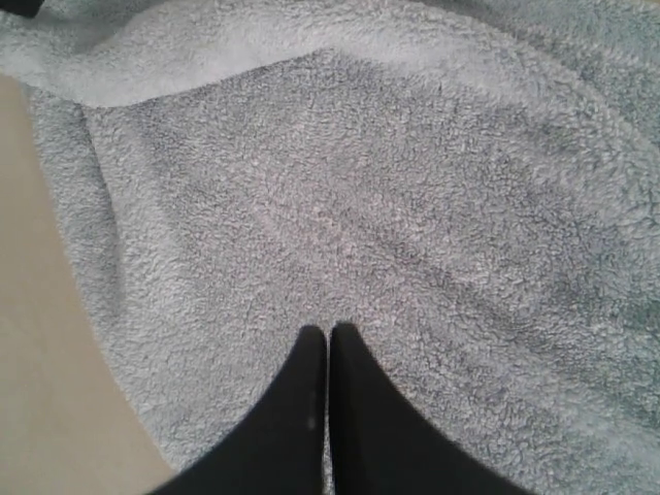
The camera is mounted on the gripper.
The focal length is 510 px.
1. Camera distance of pixel (145, 151) (m)?
0.283 metres
2. Of the two, pixel (45, 461) and pixel (224, 316), which is closest to the camera?
Pixel (224, 316)
3. Depth of pixel (231, 219) from the viewer (m)?
0.260 metres
